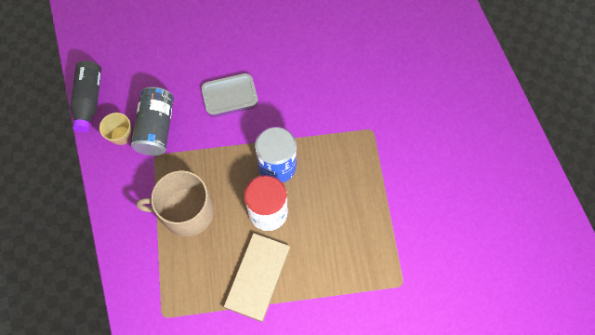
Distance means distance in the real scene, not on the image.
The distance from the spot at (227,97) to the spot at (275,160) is 0.235m.
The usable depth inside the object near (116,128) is 0.040m.
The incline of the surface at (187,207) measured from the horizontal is 0°.
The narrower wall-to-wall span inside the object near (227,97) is 0.065m.
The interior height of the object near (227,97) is 0.008m.
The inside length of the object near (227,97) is 0.095m.
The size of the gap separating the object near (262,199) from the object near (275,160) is 0.022m.
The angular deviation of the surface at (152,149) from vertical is 1°.
